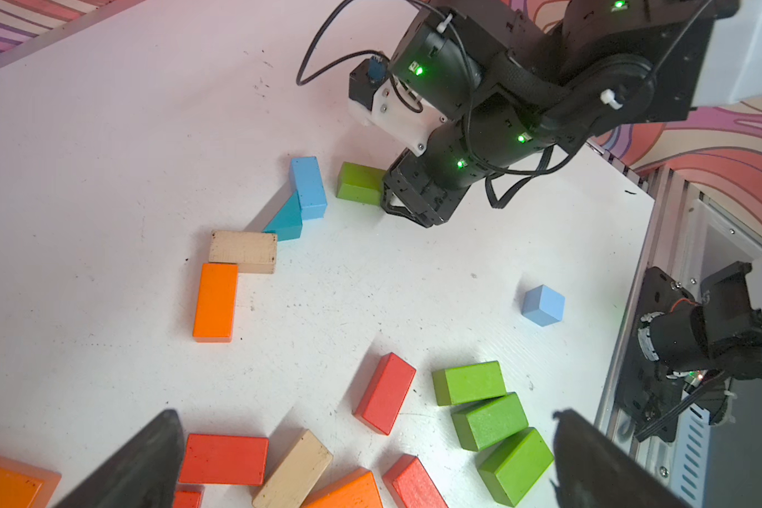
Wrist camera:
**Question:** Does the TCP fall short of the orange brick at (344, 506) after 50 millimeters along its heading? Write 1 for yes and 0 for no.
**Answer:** 1

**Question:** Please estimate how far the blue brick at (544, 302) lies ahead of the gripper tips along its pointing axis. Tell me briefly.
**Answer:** Around 260 millimeters to go.

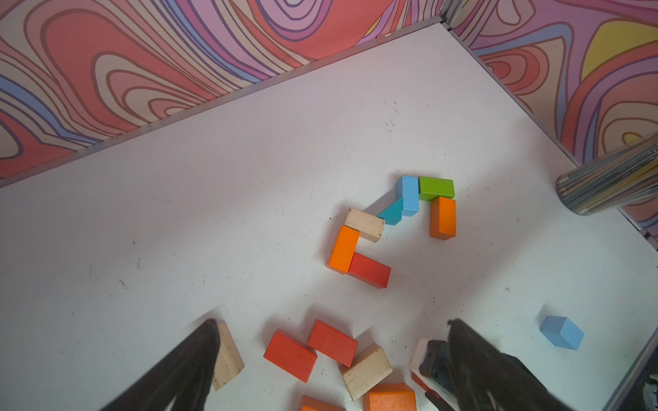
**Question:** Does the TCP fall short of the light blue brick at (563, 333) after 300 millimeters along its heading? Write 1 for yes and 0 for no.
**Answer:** 0

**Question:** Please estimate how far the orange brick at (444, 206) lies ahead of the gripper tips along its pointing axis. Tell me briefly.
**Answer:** Around 268 millimeters to go.

